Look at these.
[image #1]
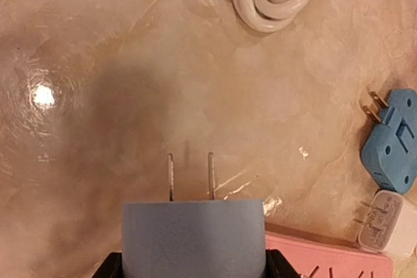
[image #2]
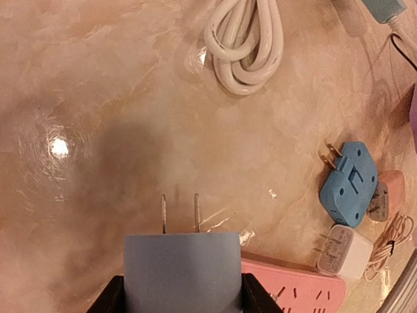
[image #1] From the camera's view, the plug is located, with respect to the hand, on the right.
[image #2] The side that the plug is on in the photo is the right.
